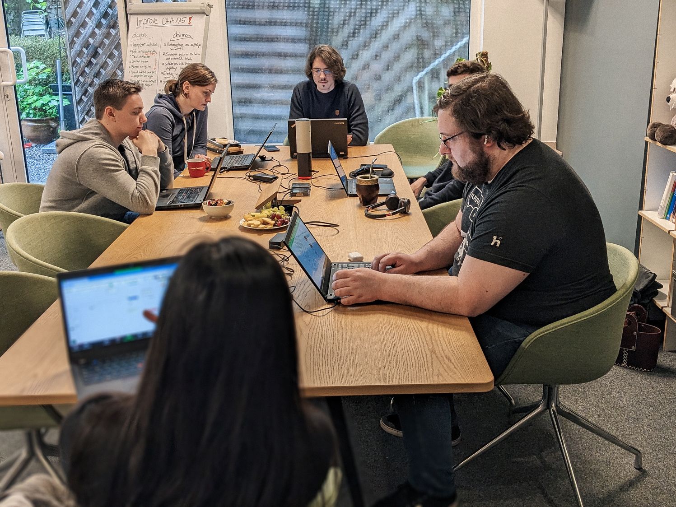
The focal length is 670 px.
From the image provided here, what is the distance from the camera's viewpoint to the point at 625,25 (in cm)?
387

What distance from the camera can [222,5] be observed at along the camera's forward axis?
17.2 feet

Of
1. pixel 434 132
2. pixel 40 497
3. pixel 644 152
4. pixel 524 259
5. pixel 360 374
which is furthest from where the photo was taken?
pixel 434 132

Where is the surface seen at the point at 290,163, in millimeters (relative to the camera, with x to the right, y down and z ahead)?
(-270, -515, 3822)

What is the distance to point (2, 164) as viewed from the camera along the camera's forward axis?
200 inches

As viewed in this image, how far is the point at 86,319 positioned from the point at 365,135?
3592mm

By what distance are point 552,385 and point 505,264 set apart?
596 millimetres

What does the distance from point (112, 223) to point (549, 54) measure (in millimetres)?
3860

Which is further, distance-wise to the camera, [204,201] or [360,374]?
[204,201]

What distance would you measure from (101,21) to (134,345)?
497cm

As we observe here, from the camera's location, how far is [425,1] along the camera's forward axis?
532 cm

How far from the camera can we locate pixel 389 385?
1445 mm

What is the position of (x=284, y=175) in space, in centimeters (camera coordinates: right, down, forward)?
(-28, -41, 351)

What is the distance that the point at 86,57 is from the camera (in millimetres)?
5371

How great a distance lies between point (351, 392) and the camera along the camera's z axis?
1451 mm

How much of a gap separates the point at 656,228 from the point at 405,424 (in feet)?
6.59

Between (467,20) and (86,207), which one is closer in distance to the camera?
(86,207)

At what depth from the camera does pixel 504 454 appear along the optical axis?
229cm

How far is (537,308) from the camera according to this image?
1.90 meters

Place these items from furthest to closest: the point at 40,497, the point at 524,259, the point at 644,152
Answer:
the point at 644,152
the point at 524,259
the point at 40,497

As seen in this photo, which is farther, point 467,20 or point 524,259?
point 467,20

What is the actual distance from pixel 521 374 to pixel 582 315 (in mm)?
245

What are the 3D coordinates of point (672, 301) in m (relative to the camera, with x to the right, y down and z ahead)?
(1.47, 0.21, 2.95)
